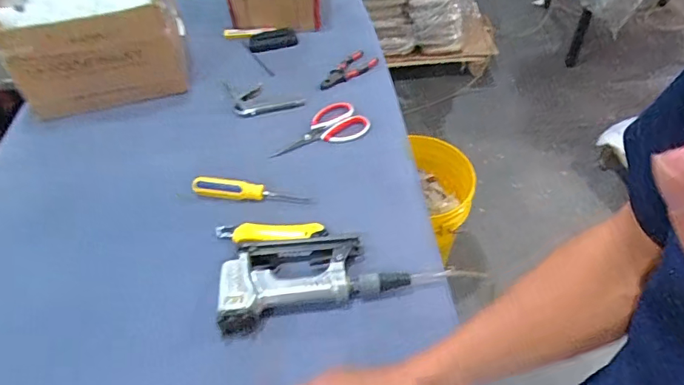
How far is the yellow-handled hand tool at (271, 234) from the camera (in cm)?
69.8
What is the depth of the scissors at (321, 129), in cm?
86.2
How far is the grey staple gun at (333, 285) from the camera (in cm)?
65.7
